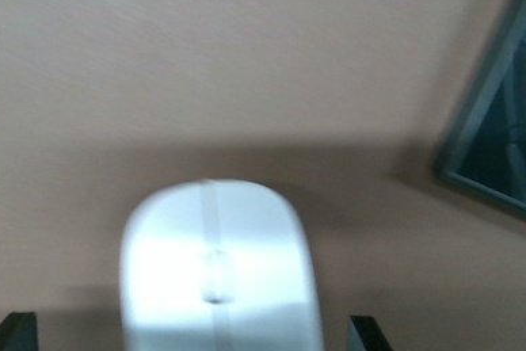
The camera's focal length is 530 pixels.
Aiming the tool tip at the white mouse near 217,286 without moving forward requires 0.8 centimetres to the right and 1.4 centimetres up.
